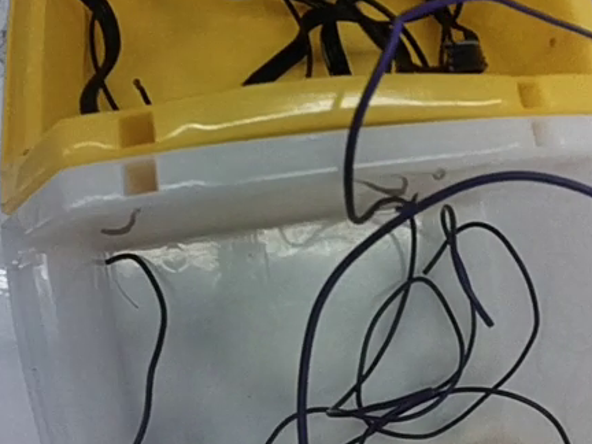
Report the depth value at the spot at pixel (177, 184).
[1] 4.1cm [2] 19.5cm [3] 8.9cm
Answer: 3
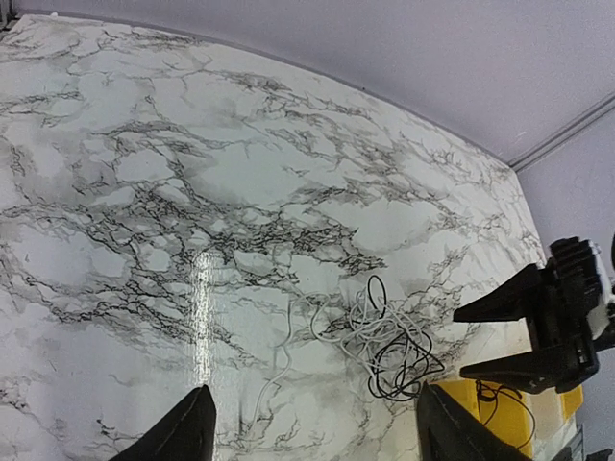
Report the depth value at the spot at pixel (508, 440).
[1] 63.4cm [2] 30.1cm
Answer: 2
